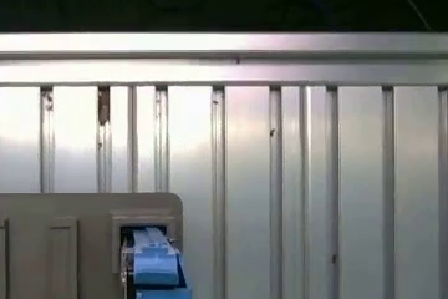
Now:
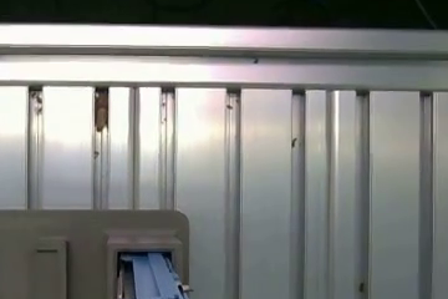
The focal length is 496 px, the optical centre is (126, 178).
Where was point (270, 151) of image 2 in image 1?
[251, 140]
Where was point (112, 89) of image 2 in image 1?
[113, 88]
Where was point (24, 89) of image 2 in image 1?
[36, 89]
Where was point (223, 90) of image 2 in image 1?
[209, 87]
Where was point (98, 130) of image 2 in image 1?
[101, 124]
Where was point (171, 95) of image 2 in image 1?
[164, 93]
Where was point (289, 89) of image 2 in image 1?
[266, 85]
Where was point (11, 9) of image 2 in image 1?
[17, 13]
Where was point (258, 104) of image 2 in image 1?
[240, 99]
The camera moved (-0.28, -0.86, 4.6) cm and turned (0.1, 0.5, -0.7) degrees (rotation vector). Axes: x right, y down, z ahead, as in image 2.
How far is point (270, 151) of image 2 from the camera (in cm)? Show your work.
Match in image 1: (251, 140)
Lens distortion: small
With the camera's turn undone = (251, 140) rotated by (-0.1, -0.5, 0.7) degrees = (247, 142)
Disparity in x = 247 - 270 = -23 px
Pixels from centre = 247 - 126 = 121 px
Depth = (focal length · move right - pixels from centre · move ahead) / disparity = (496 · (-0.28) - 121 · 4.6) / (-23) = (-138.88 - 556.6) / (-23) = -695.48 / (-23) = 30.2 cm
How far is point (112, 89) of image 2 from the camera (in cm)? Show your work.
Match in image 1: (113, 88)
Lens distortion: small
With the camera's turn undone = (113, 88) rotated by (-0.1, -0.5, 0.7) degrees = (110, 89)
Disparity in x = 110 - 112 = -2 px, too small to triangulate
Estimated depth ≈ 29.9 cm
